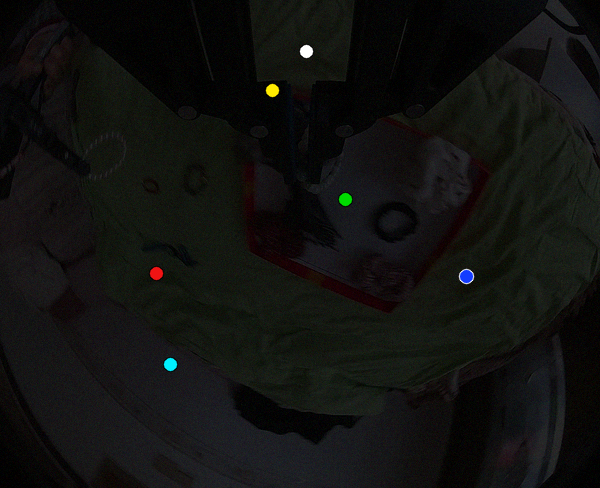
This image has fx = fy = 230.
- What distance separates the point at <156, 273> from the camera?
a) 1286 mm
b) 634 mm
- b) 634 mm
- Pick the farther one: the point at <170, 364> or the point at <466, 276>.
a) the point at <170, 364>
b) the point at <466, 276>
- a) the point at <170, 364>
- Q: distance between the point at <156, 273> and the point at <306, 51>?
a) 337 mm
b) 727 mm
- b) 727 mm
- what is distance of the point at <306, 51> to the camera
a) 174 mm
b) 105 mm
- a) 174 mm
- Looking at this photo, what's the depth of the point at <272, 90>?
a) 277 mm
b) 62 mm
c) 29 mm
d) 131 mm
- b) 62 mm
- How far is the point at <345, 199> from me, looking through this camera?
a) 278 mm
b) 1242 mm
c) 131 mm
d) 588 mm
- a) 278 mm
